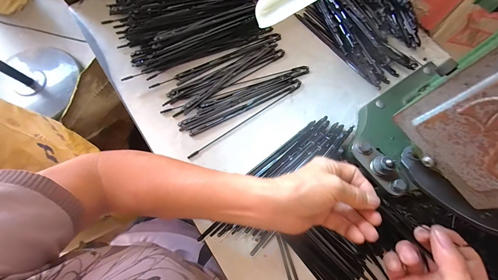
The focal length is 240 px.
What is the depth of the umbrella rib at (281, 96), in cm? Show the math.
Edges: (188, 155), (300, 82)
True size ≈ 19.7 cm
Size in the image = √((300 - 188)² + (155 - 82)²) = 134 px
Distance from the camera = focal length · true size / size in the image = 240 · 19.7 / 134 = 35.3 cm
